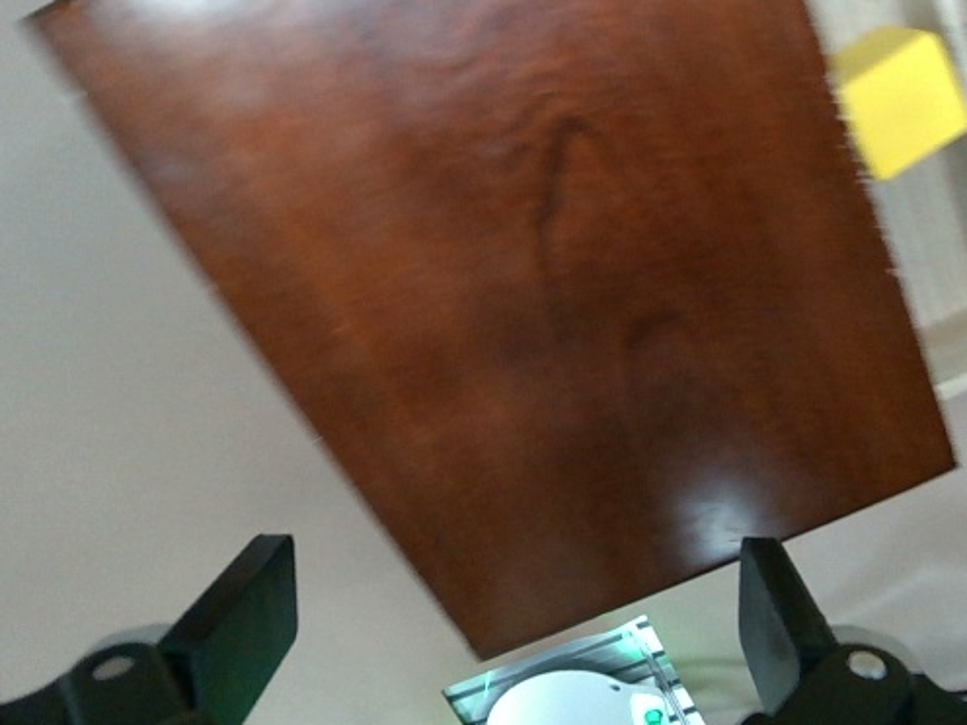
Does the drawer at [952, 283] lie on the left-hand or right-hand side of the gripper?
right
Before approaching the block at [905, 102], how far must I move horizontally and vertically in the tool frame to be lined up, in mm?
164 right / 122 up
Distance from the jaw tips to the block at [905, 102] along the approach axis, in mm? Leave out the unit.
190
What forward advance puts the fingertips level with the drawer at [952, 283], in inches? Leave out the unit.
10
